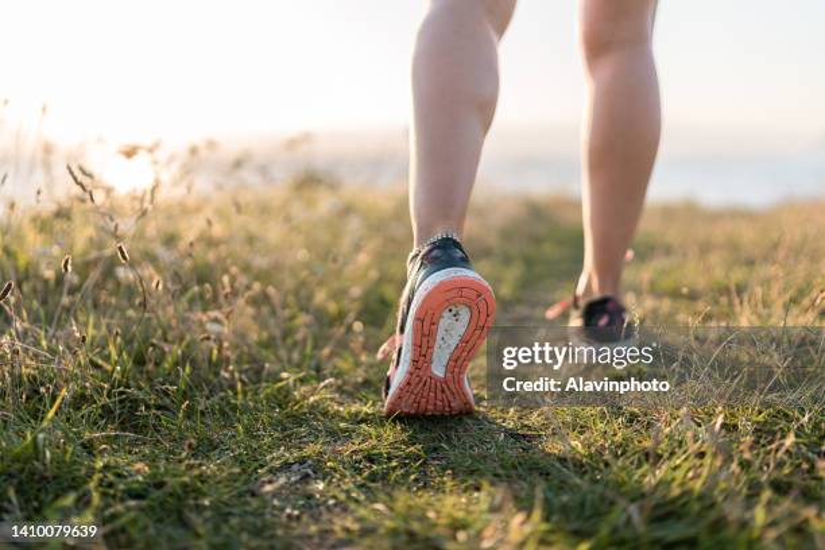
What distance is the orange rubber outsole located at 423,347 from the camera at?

119.9cm

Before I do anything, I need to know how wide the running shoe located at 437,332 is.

9.1cm

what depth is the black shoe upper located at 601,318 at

150.7cm

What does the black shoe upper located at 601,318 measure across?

8.2cm

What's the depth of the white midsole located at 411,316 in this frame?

119.1cm

